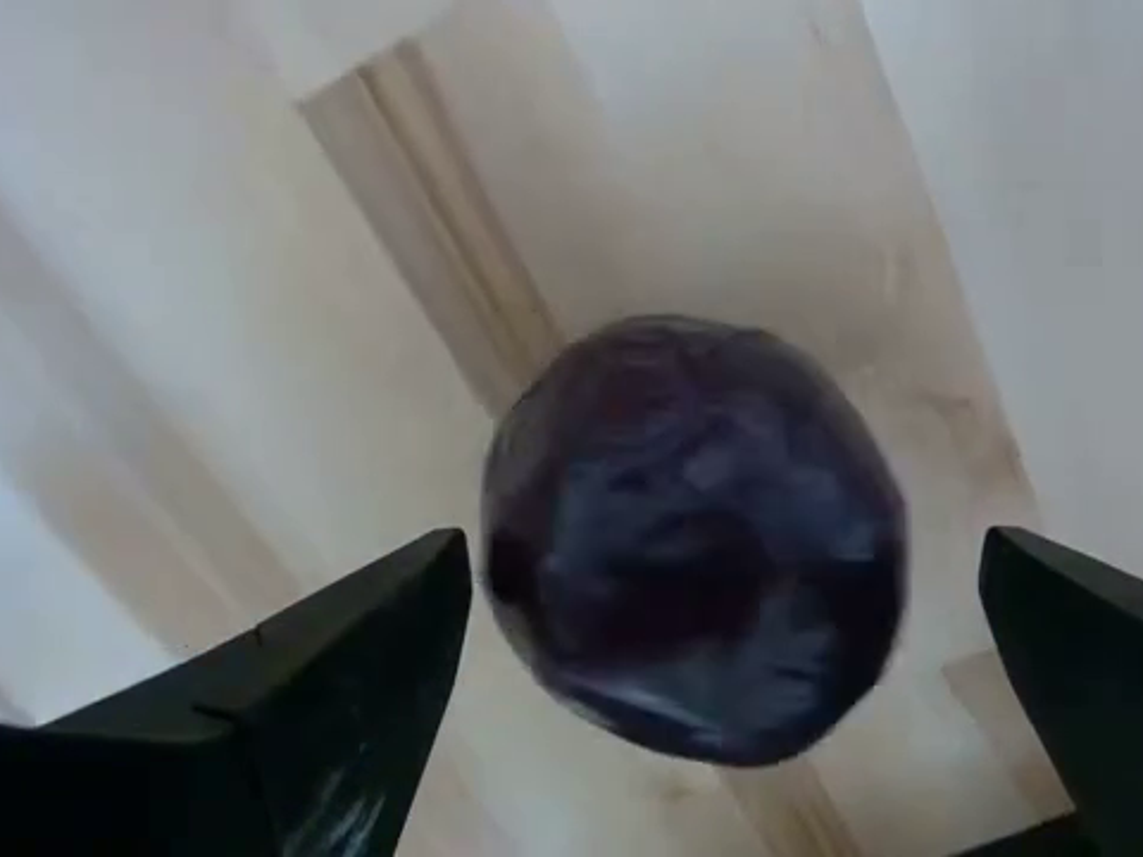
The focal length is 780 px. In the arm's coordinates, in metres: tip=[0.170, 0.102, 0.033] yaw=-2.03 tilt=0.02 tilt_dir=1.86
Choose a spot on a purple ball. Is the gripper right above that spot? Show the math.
Purple ball: at (696, 503)
Spot straight below the gripper: (733, 564)
Error right in the image: about -0.005 m
Error up in the image: about 0.014 m
Image right, in the arm's axes = (cos(yaw), sin(yaw)) = (cos(-2.03), sin(-2.03)) = (-0.443, -0.896)
Image up, in the arm's axes = (-sin(yaw), cos(yaw)) = (0.896, -0.443)
Move = error right * image right + error up * image up = -0.005 * (-0.443, -0.896) + 0.014 * (0.896, -0.443) = (0.015, -0.002) m
Target = tip + move = (0.170, 0.102) + (0.015, -0.002) = (0.185, 0.100) m
Distance to move = sqrt(0.015^2 + (-0.002)^2) = 0.015 m
Lined up (within 0.02 m)? 0.015 < 0.02, so yes
